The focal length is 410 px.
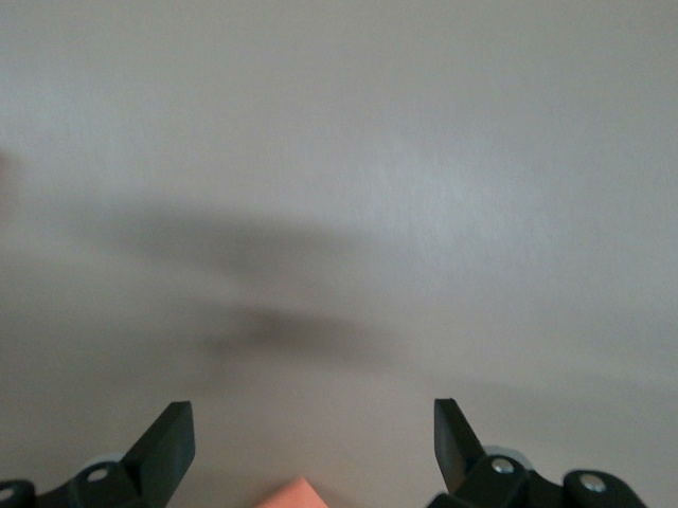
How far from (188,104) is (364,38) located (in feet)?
0.434

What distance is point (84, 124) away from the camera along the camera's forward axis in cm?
29.0

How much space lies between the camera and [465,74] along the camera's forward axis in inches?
11.19

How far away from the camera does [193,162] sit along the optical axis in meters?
0.292

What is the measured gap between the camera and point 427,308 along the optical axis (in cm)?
29.9

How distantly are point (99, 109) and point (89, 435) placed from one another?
0.798 ft

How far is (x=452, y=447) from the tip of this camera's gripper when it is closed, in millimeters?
60

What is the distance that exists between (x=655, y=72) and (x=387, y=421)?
313mm

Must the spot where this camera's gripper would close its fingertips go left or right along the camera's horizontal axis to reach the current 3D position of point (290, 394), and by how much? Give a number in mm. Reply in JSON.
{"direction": "left", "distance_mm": 27}

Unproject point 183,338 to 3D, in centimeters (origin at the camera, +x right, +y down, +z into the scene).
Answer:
(-11.7, 6.1, 30.3)

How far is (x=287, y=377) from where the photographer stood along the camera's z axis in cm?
30.4

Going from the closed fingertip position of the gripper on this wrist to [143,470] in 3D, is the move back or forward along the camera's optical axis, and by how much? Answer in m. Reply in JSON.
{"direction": "back", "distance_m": 0.051}

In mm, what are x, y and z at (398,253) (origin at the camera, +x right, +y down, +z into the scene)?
(41, -2, 295)

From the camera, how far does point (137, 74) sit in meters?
0.287

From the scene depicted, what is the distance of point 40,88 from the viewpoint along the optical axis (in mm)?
288

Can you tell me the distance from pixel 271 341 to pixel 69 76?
23.7 cm

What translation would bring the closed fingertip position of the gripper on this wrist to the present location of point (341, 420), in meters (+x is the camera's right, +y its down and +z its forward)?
(0.011, 0.064, 0.143)

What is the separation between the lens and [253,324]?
0.301 m

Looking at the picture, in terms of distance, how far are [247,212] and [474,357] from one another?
0.644 feet

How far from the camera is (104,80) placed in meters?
0.287

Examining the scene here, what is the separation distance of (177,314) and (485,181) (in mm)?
243

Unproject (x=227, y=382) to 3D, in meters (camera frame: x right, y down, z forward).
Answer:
(-0.085, 0.095, 0.305)
